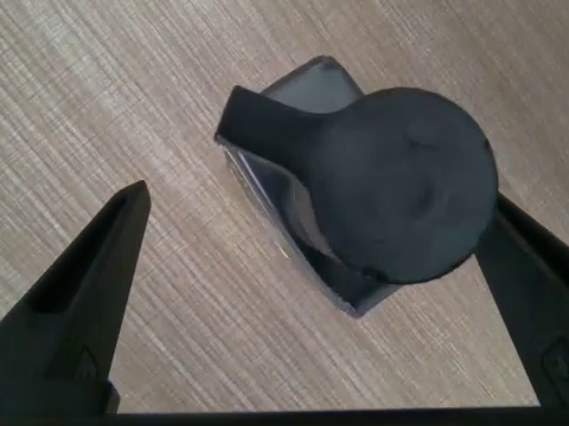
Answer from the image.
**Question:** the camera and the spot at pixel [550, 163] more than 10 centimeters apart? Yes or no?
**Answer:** Yes

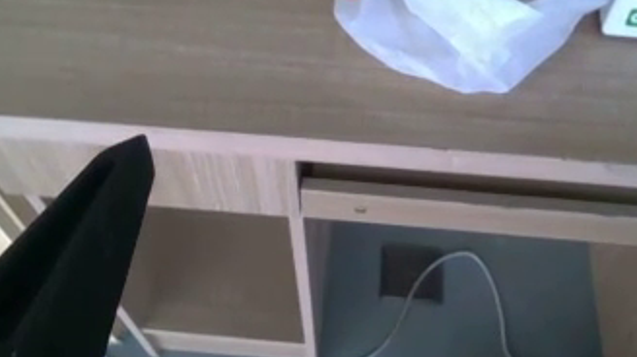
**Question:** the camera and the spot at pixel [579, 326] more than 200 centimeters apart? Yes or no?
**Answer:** No

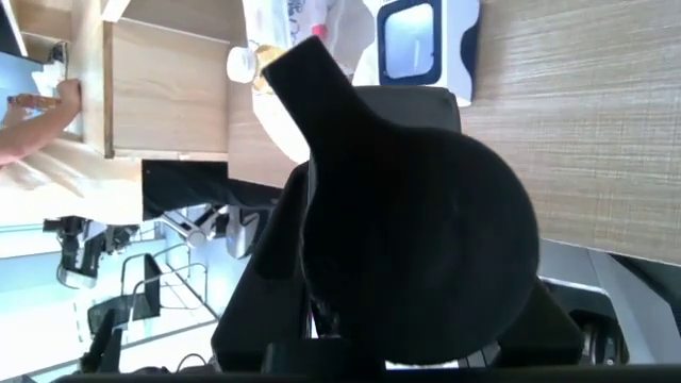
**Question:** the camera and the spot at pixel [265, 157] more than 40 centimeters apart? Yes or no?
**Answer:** Yes

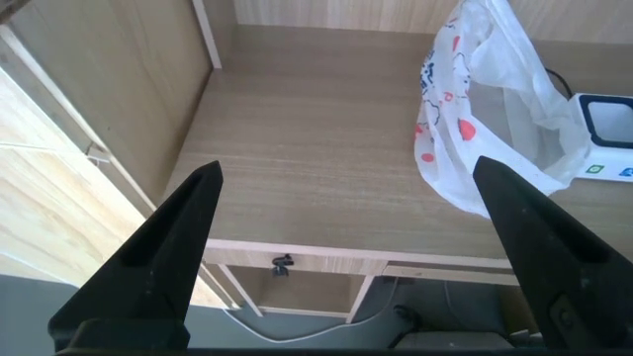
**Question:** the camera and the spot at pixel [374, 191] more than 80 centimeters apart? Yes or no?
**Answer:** No

